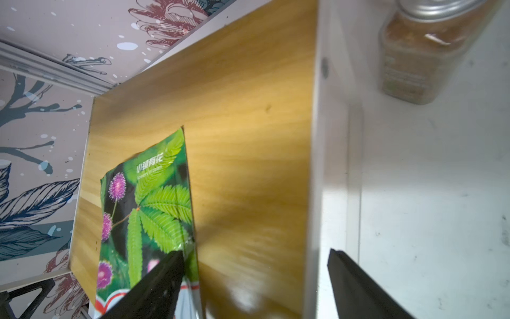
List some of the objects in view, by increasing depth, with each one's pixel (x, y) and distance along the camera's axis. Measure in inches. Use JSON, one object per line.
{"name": "glass spice jar", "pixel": [422, 42], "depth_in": 4.3}
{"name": "green seed packet", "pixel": [146, 199], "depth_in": 4.6}

